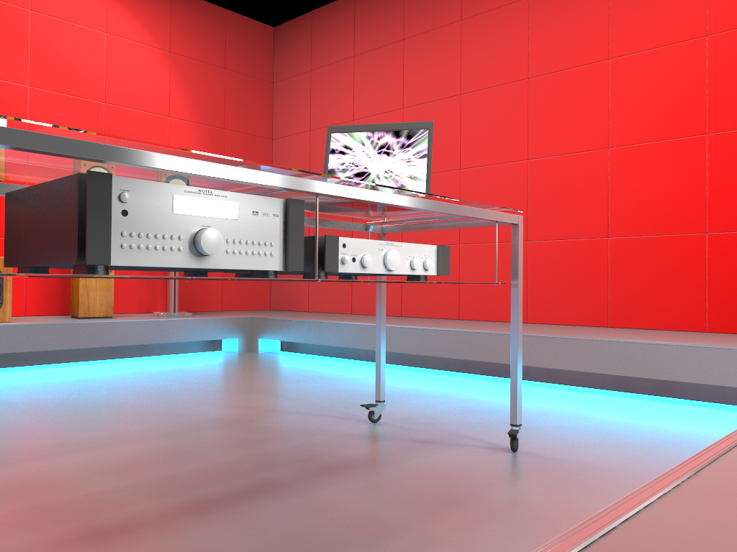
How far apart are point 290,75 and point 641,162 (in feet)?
10.3

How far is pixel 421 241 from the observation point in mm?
4455

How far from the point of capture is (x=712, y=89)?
3206 mm

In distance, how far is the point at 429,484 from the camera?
151 cm

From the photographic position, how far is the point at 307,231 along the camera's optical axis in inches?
208

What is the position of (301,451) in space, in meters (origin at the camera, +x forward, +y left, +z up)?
(1.80, 0.19, -0.49)

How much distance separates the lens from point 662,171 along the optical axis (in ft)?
11.0

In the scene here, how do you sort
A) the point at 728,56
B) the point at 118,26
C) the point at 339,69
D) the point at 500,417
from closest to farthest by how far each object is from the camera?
the point at 500,417 < the point at 728,56 < the point at 118,26 < the point at 339,69

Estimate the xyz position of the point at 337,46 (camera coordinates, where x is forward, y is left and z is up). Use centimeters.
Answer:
(507, 25, 183)

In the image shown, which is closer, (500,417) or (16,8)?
(500,417)

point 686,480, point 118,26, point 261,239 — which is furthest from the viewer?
point 118,26

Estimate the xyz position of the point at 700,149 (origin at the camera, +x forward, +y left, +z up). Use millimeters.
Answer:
(3237, -1684, 644)

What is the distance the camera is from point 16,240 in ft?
3.82

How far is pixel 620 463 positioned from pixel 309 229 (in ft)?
12.6

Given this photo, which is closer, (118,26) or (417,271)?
(417,271)

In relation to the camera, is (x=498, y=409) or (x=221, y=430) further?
(x=498, y=409)

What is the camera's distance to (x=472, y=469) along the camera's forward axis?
163 cm

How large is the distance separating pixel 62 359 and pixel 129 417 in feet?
5.86

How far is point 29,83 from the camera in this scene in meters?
4.16

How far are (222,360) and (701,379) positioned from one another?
265cm

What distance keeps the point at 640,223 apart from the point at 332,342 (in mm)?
1880

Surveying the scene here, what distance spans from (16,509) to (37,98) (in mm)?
3622

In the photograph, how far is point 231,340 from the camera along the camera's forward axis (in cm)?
445
